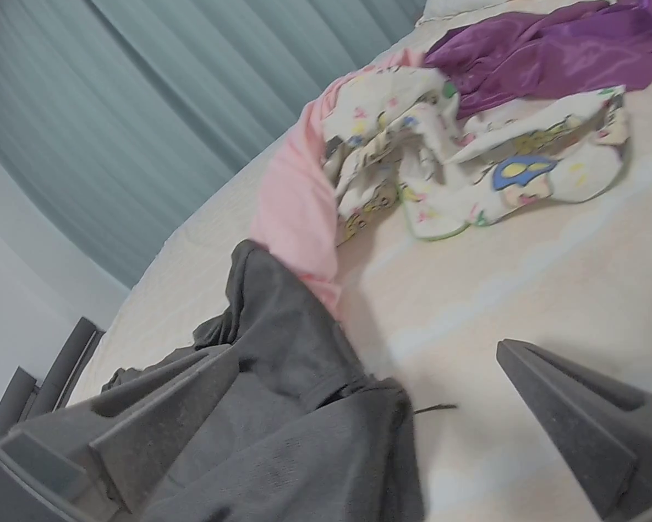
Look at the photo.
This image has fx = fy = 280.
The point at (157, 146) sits 1.54 m from the camera.
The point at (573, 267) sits 0.11 m from the camera.
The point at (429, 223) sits 0.19 m from the camera.
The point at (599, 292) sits 0.09 m from the camera.
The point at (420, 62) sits 0.24 m from the camera.
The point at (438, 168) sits 0.19 m from the camera.
